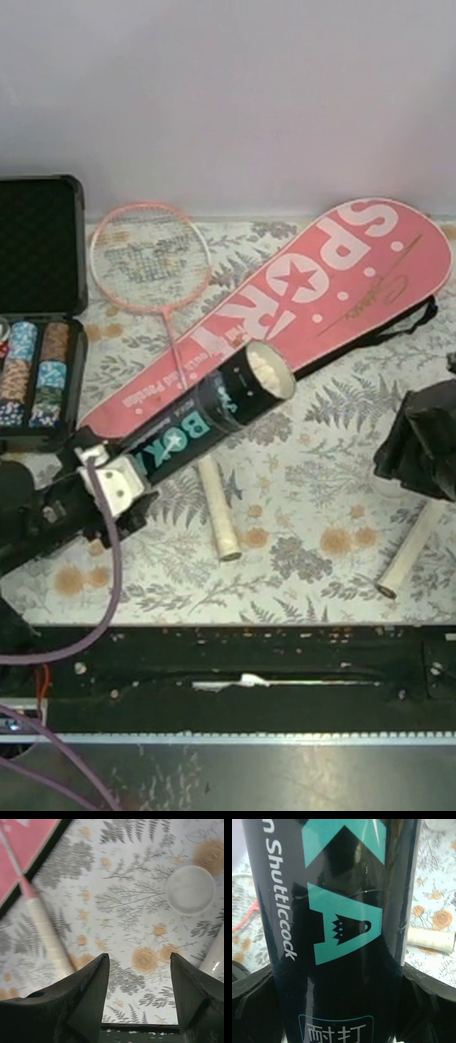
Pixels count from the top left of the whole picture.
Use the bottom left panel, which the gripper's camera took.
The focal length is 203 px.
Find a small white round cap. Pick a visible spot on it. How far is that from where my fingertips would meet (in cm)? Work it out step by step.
Where the fingertips would meet: pixel (139, 958), depth ~ 14.9 cm
Small white round cap: pixel (190, 889), depth ~ 27.4 cm
Ahead = object depth - fingertip depth = 27.4 - 14.9 = 12.5 cm
Right of the fingertips ~ 6.9 cm
Down from the fingertips ~ -7.8 cm
Straight-line distance = sqrt(ahead**2 + right**2 + down**2) = sqrt(12.5**2 + 6.9**2 + (-7.8)**2) = 16.3 cm
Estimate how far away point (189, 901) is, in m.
0.277
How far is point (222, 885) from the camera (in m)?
0.260
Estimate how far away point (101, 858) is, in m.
0.311
